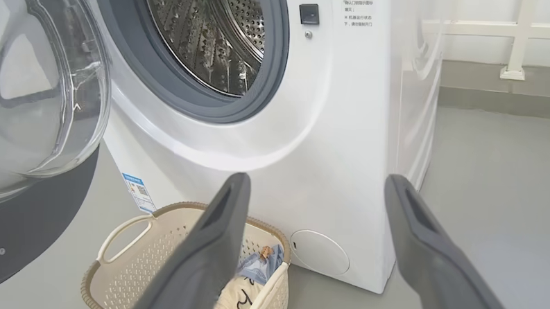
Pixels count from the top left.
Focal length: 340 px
what is distance of the spot at (134, 92) to the camera
Around 60.7 centimeters
ok so the spot at (153, 29) and the spot at (252, 102), which one is further away from the camera in this shot
The spot at (153, 29)
The spot at (157, 201) farther than the spot at (161, 33) by?
Around 15.5 centimeters
Distance of the spot at (291, 32) from the lens?
Around 38.7 centimeters
Please tell me the depth of the spot at (362, 76) as seen from the camera.
Around 35.2 centimeters
Distance of the spot at (362, 76) relative to the spot at (134, 92)?
Around 42.1 centimeters
